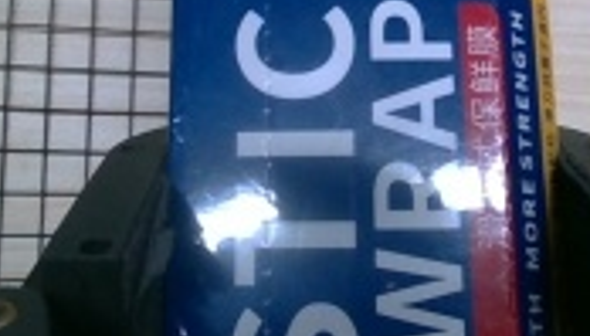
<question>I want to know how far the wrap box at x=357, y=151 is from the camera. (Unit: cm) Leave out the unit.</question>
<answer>7.6</answer>
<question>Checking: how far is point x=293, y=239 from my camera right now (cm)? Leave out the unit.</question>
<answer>7.4</answer>
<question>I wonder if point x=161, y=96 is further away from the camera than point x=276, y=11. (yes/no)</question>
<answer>Yes.</answer>
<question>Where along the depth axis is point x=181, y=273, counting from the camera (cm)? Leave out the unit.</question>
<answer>7.5</answer>
